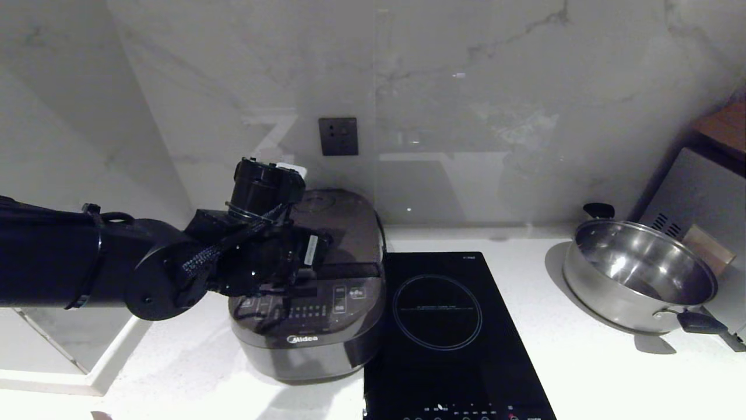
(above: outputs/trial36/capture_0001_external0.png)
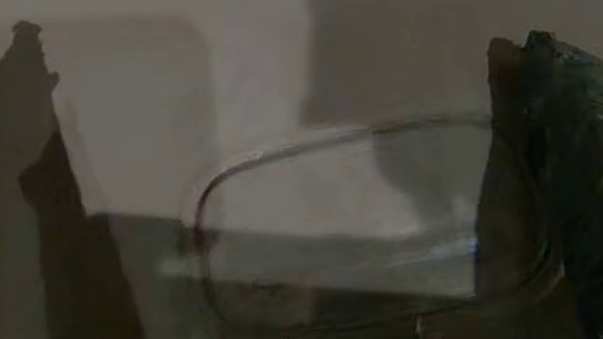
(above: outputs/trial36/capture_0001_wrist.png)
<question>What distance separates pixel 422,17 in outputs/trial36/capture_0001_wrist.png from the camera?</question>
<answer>Approximately 125 mm.</answer>
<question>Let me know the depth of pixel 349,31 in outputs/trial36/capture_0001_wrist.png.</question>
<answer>The camera is 125 mm from pixel 349,31 in outputs/trial36/capture_0001_wrist.png.</answer>
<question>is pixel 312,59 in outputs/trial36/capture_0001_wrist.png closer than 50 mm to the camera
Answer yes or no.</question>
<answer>no</answer>
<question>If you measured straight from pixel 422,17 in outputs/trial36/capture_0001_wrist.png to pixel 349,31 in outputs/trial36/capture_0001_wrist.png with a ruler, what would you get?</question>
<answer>About 12 mm apart.</answer>
